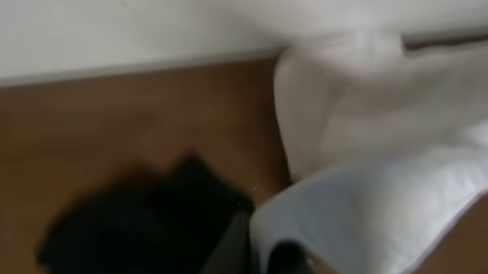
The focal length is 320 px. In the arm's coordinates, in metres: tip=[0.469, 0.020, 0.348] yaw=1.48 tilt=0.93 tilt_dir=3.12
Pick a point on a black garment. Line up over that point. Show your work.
Black garment: at (131, 243)
Where the gripper would land: (280, 267)
Offset right in the image ≈ -0.174 m
Offset up in the image ≈ 0.021 m
Image right, in the arm's axes = (cos(yaw), sin(yaw)) = (cos(1.48), sin(1.48)) = (0.091, 0.996)
Image up, in the arm's axes = (-sin(yaw), cos(yaw)) = (-0.996, 0.091)
Move = offset right * image right + offset up * image up = -0.174 * (0.091, 0.996) + 0.021 * (-0.996, 0.091) = (-0.037, -0.171) m
New position = tip + move = (0.469, 0.020) + (-0.037, -0.171) = (0.432, -0.151) m
Length of the move = sqrt((-0.037)^2 + (-0.171)^2) = 0.175 m
Lined up already (within 0.02 m)? 0.175 >= 0.02, so no
